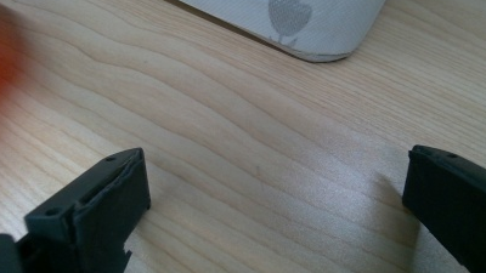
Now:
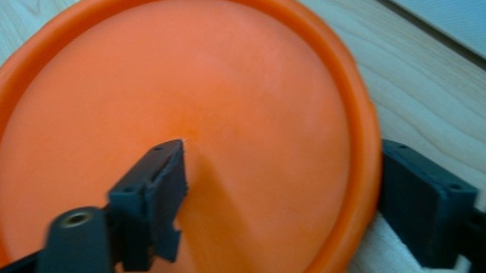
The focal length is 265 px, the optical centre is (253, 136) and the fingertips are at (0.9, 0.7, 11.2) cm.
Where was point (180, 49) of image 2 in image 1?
out of view
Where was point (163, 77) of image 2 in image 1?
out of view
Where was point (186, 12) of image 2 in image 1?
out of view
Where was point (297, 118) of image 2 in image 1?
out of view
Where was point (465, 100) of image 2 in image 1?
[129, 18]
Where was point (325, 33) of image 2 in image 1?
out of view
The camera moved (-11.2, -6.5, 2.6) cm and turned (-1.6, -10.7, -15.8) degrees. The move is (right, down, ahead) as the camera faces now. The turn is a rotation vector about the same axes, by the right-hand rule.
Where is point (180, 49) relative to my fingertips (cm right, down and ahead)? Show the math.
Match in image 1: out of view, so can't triangulate
Estimated depth ≈ 11.8 cm
Right of the camera = (x - centre x) * depth / focal length = (180 - 253) * 11.8 / 265 = -3.3 cm
Down from the camera = (y - centre y) * depth / focal length = (49 - 136) * 11.8 / 265 = -3.9 cm
Offset = (right, down, depth) - fingertips = (-3.3, -3.9, 11.8) - (0.9, 0.7, 11.2) = (-4.2, -4.6, 0.6) cm
Would closing now pinch that exact spot? no
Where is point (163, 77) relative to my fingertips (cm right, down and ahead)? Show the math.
Match in image 1: out of view, so can't triangulate
Estimated depth ≈ 11.2 cm
Right of the camera = (x - centre x) * depth / focal length = (163 - 253) * 11.2 / 265 = -3.8 cm
Down from the camera = (y - centre y) * depth / focal length = (77 - 136) * 11.2 / 265 = -2.5 cm
Offset = (right, down, depth) - fingertips = (-3.8, -2.5, 11.2) - (0.9, 0.7, 11.2) = (-4.7, -3.2, 0.0) cm
Would closing now pinch that exact spot? no
